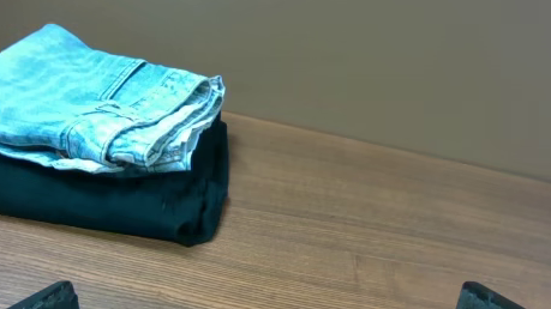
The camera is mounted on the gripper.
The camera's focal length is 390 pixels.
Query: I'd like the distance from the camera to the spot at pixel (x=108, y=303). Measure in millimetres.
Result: Around 281mm
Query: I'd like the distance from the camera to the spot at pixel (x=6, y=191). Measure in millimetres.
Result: Around 328mm
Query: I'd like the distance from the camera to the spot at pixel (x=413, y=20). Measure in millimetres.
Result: Around 542mm
